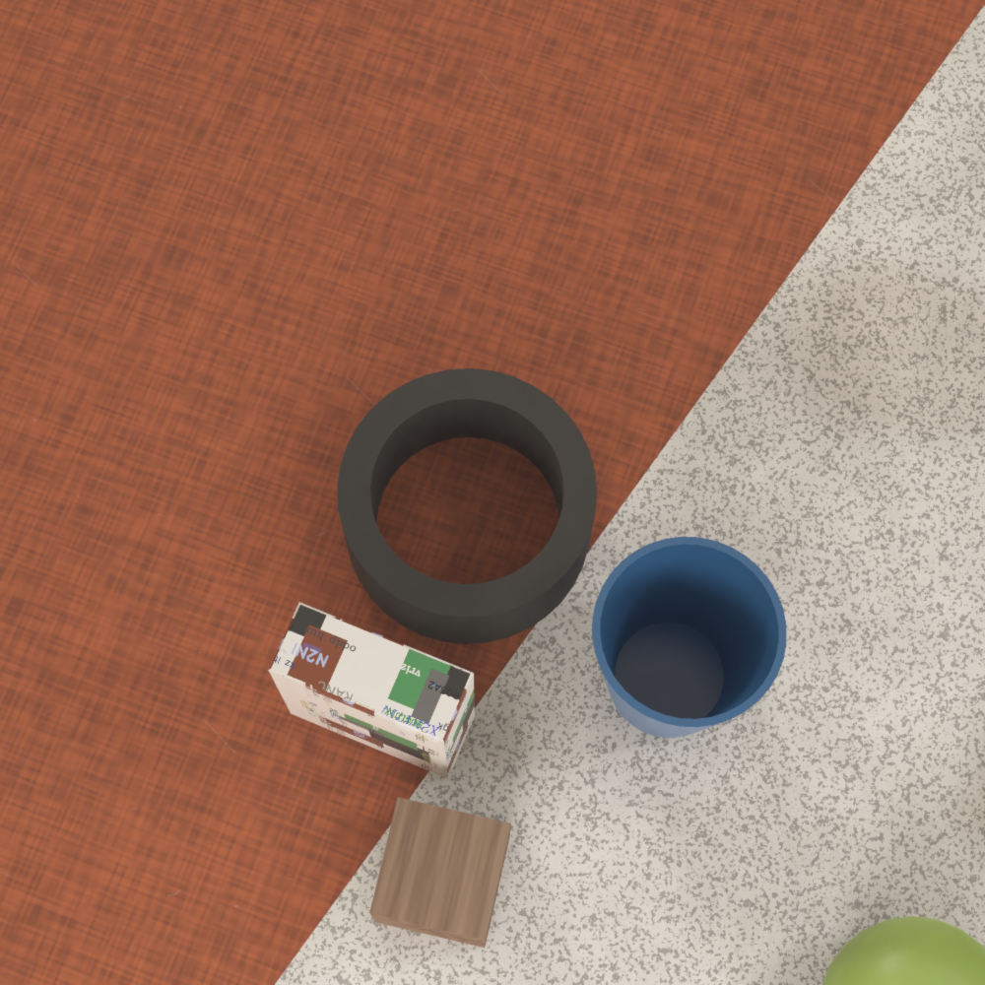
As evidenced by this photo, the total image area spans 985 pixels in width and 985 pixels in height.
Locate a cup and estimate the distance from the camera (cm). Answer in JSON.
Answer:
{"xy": [688, 635], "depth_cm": 79.5}

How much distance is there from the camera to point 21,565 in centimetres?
80.7

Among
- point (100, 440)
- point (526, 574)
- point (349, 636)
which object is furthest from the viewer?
point (100, 440)

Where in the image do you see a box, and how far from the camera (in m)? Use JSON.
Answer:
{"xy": [374, 689], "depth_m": 0.703}

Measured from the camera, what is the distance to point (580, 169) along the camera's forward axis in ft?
2.823

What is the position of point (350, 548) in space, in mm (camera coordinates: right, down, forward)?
(-56, 22, 764)

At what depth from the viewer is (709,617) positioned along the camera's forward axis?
777mm

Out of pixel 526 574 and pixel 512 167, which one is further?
pixel 512 167

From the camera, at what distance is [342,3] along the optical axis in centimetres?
88.4

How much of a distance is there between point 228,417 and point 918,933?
348 mm

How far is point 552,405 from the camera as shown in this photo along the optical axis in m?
0.777

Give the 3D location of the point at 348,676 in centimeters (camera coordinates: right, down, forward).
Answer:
(-5.2, 6.6, 70.5)

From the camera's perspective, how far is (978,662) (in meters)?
0.796

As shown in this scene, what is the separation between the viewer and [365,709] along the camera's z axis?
702 mm

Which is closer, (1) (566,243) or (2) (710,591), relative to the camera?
(2) (710,591)

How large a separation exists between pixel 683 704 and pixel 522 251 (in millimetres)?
210

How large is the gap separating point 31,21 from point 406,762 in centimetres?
37.7

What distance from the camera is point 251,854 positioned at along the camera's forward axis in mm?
773

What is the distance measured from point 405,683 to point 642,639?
130mm
